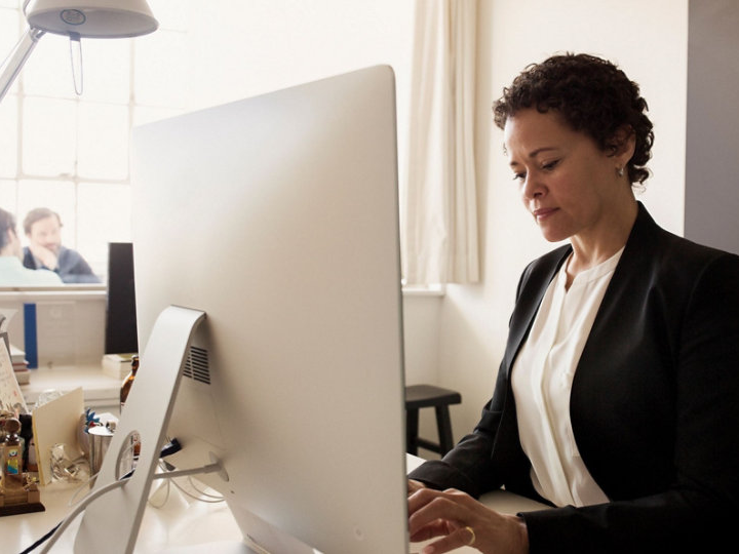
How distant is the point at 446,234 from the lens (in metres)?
3.46

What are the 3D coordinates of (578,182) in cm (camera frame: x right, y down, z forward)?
(35, -16, 133)

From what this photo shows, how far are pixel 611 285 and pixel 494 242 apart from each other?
2.16 metres

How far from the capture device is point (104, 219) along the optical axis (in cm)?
362

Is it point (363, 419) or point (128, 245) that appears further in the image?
point (128, 245)

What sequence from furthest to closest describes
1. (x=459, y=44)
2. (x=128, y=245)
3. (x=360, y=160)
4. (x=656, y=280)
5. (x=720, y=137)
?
(x=459, y=44), (x=128, y=245), (x=720, y=137), (x=656, y=280), (x=360, y=160)

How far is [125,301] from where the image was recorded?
2855mm

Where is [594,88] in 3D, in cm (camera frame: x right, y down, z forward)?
(38, -32, 133)

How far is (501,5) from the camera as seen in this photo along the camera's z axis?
3.37m

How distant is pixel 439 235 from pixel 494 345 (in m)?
0.54

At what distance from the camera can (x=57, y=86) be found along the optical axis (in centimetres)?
351

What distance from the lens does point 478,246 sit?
139 inches

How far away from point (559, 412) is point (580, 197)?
14.5 inches

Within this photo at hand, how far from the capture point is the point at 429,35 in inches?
137

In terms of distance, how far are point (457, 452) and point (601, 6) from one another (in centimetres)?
207

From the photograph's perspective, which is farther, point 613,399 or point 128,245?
point 128,245

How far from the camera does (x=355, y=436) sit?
0.67m

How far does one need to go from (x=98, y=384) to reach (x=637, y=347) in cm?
180

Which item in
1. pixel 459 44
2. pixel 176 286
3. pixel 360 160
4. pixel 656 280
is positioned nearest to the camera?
pixel 360 160

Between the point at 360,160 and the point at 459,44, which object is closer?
the point at 360,160

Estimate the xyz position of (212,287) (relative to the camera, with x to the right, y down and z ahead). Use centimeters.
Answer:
(-17, 1, 86)

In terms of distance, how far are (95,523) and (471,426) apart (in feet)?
9.13

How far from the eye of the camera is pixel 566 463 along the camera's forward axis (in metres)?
1.31
